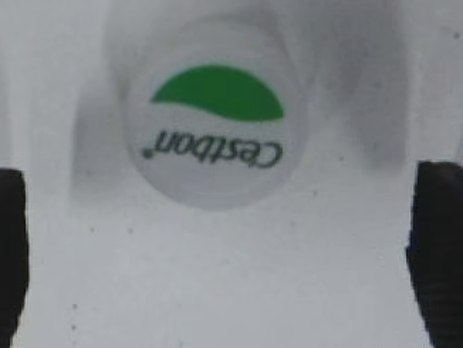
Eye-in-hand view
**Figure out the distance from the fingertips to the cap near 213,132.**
19 mm

